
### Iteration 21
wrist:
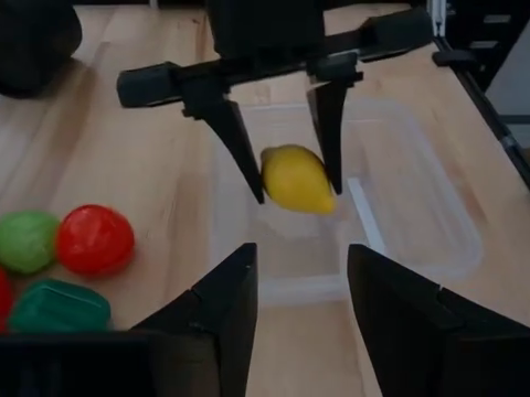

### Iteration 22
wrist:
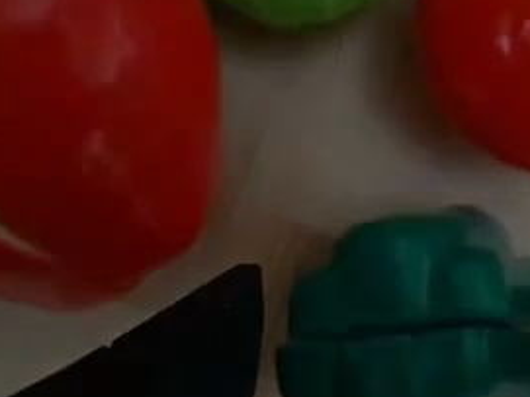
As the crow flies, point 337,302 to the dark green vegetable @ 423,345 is 1.5 cm.
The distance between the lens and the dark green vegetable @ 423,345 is 8.9 cm.

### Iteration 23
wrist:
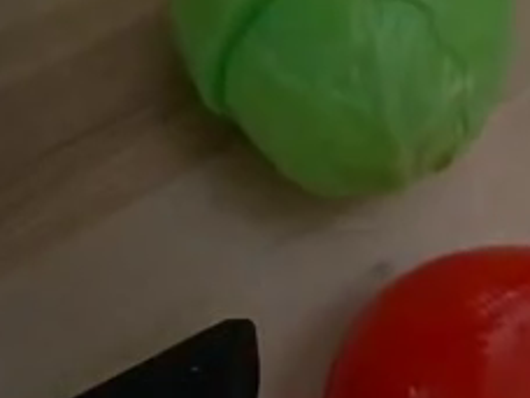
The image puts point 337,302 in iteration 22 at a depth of 9.8 cm.

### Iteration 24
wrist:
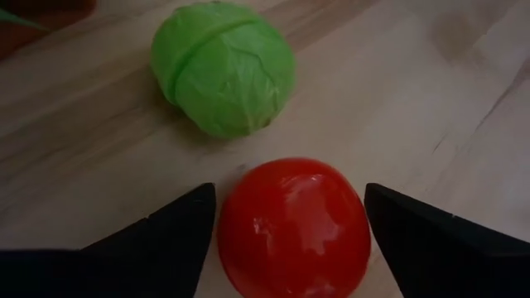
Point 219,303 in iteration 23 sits 13.2 cm from the camera.
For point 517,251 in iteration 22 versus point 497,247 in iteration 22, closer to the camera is point 497,247 in iteration 22.
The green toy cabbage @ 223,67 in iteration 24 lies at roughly 8.9 cm from the camera.
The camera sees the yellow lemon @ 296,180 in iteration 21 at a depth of 23.4 cm.
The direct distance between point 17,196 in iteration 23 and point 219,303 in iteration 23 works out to 3.5 cm.
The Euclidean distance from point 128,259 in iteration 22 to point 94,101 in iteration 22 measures 2.4 cm.
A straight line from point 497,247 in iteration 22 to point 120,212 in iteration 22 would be 5.6 cm long.
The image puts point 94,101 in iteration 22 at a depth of 8.3 cm.
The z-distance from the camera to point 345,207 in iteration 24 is 8.9 cm.
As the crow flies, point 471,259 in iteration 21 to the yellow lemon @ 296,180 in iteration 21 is 17.5 cm.
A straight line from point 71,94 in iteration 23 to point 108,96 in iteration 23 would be 0.6 cm long.
